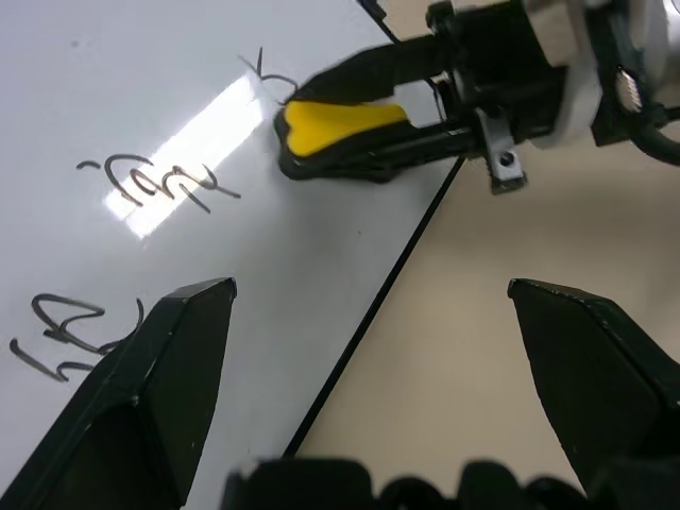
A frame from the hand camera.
Q: Guess how far point [48, 16] is from the lens.
A: around 0.160 m
Q: What is the Euclidean distance between point [439, 207] and point [48, 16]?
A: around 0.201 m
Q: From the viewpoint of this shot, is point [2, 392] under 0.08 m away?
A: no
Q: Which lies at the greater depth: point [606, 461] or point [439, 207]?
A: point [439, 207]
Q: What's the distance from my viewpoint to point [211, 319]?
A: around 0.089 m
Q: Q: distance between point [211, 319] and point [2, 392]?
A: around 0.095 m
Q: So is point [356, 276] further from the camera than 0.16 m, would you say?
A: yes
Q: Give me the range from the camera to point [388, 88].
A: around 0.186 m
